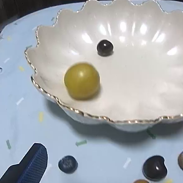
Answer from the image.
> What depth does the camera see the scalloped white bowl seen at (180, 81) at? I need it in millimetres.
286 mm
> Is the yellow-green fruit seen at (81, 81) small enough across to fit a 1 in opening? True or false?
false
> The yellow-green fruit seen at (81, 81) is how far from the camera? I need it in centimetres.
24.5 cm
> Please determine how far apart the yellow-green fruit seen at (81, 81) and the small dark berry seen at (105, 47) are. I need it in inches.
3.8 in
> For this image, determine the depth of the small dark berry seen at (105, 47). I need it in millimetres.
314 mm
